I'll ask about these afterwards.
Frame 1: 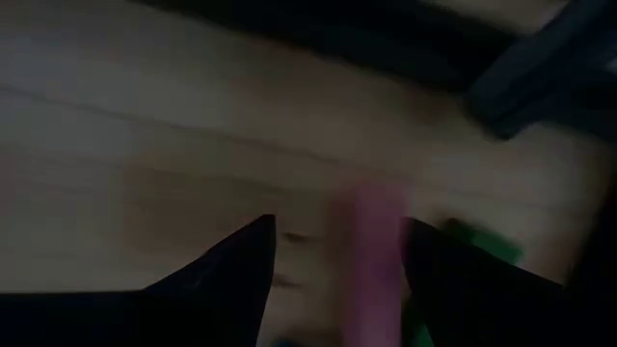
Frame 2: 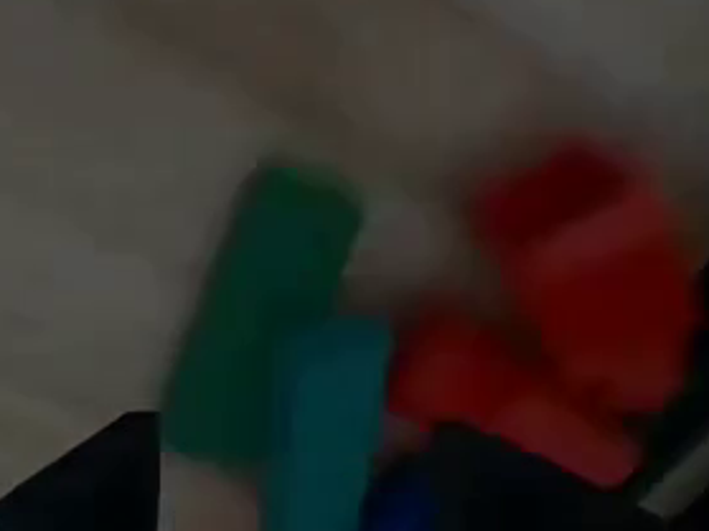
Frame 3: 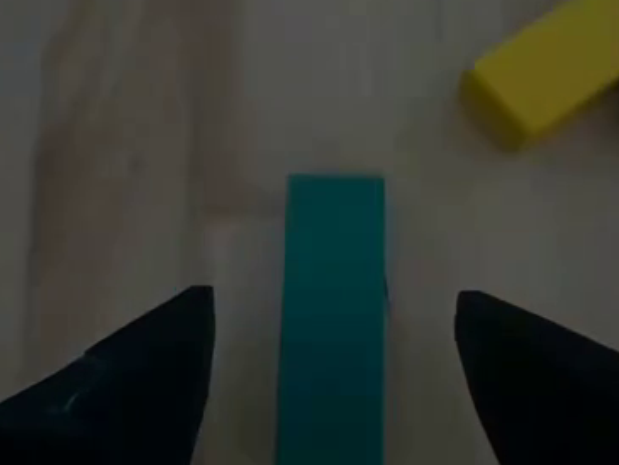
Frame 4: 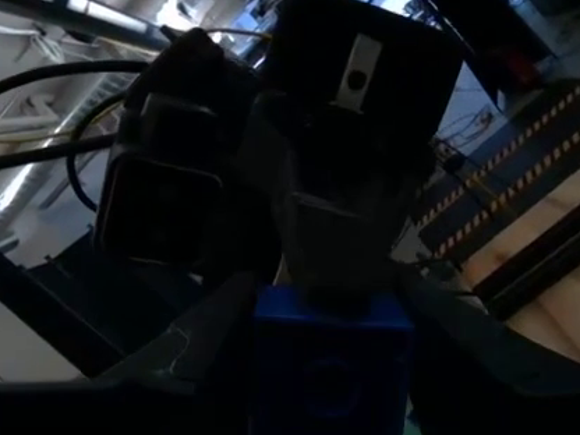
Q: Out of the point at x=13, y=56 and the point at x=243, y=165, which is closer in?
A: The point at x=243, y=165.
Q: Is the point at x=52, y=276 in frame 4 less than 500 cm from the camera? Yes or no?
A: Yes.
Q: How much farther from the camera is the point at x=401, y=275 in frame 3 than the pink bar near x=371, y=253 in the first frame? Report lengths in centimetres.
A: 2.9 cm.
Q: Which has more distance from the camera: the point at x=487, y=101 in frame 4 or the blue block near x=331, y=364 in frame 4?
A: The point at x=487, y=101 in frame 4.
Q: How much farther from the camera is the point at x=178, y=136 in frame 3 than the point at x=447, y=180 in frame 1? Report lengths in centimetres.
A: 3.9 cm.
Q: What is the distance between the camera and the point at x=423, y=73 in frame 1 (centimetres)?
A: Approx. 10.2 cm.
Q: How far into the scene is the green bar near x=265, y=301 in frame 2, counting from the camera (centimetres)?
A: Approx. 18.5 cm.
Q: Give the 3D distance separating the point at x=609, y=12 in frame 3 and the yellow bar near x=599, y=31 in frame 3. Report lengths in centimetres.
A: Approx. 0.6 cm.
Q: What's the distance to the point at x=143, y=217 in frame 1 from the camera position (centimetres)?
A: Approx. 10.6 cm.
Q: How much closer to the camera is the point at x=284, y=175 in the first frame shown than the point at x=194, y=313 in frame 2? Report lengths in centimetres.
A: 8.8 cm.
